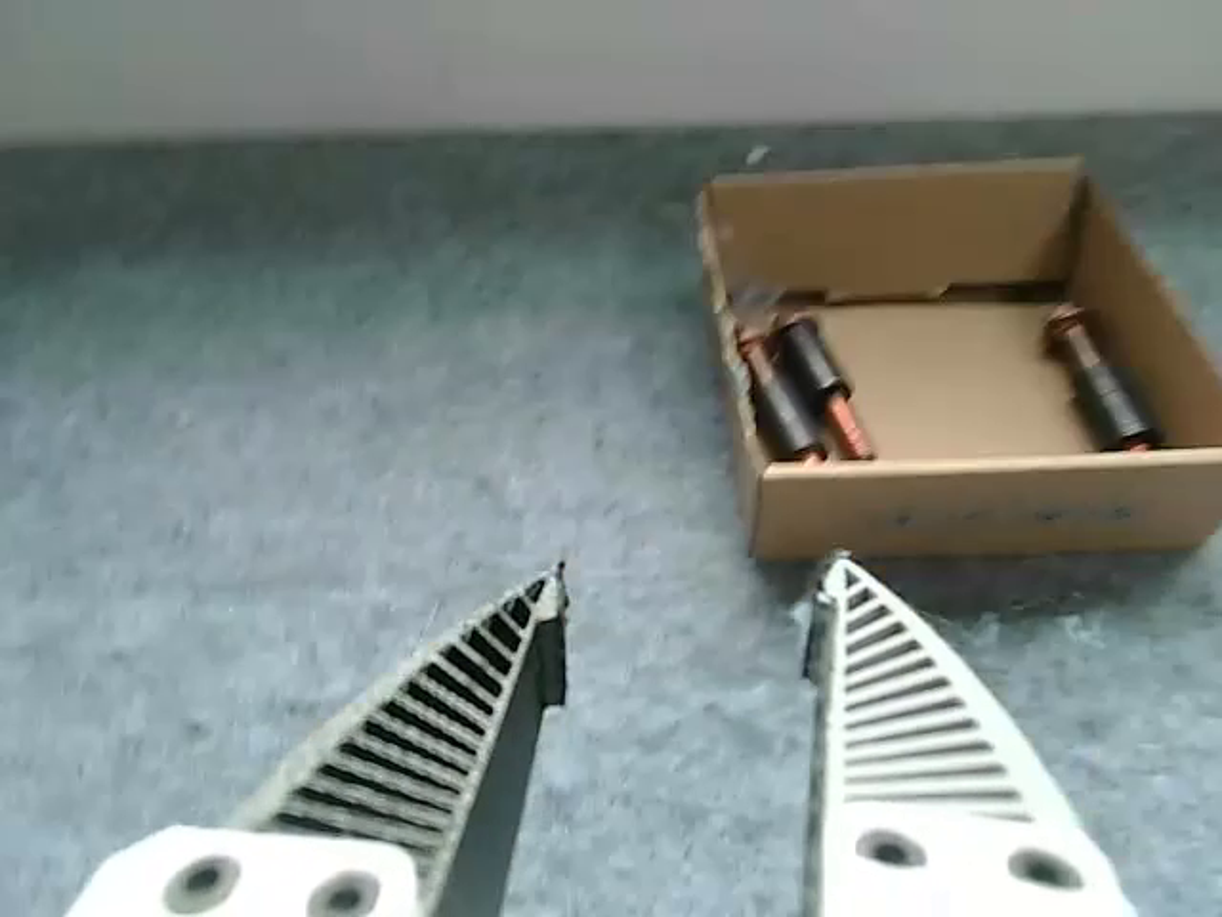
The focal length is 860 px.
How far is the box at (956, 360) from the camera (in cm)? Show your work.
Real size: about 15.8 cm
Edges: (726, 372), (1206, 349)
Size in the image = sqrt((1206 - 726)^2 + (372 - 349)^2) = 481 px
Distance = focal length * real size / size in the image = 860 * 15.8 / 481 = 28.2 cm
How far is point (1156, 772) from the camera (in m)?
0.241
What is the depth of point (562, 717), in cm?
25.8
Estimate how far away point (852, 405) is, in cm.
33.0
